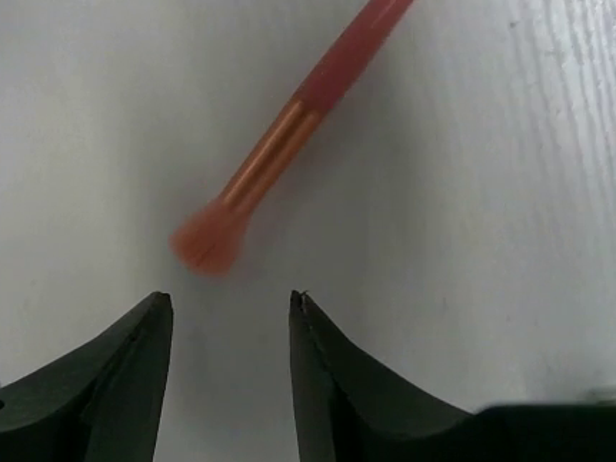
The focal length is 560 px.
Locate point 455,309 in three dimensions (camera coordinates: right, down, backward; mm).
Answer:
(45, 24, -175)

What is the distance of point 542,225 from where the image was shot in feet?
0.529

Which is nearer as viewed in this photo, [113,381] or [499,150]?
[113,381]

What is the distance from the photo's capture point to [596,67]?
0.477 ft

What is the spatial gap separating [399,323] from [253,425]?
7.2cm

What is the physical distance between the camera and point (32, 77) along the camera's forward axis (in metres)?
0.182

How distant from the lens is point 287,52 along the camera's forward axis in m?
0.160

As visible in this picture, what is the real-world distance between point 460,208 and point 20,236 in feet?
0.524

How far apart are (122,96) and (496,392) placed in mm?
152

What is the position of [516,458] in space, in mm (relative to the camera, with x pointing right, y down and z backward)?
(12, 13, -32)

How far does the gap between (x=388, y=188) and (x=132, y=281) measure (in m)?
0.098

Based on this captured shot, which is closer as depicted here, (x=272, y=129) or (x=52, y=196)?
(x=272, y=129)

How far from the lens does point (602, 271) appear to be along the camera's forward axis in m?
0.162

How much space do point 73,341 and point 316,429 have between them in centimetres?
16.3

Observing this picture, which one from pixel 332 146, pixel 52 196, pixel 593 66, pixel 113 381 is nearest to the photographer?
pixel 113 381

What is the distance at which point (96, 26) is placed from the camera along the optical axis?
171 mm

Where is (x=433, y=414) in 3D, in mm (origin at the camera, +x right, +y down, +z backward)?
(16, 24, -73)

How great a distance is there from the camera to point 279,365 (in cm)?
19.7

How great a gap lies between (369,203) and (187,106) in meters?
0.063

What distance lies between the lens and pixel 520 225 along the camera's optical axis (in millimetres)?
163

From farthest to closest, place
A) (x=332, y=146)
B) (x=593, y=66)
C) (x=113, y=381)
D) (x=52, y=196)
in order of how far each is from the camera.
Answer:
(x=52, y=196)
(x=332, y=146)
(x=593, y=66)
(x=113, y=381)

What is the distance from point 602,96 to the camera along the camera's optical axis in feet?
0.483

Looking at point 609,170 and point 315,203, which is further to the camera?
point 315,203
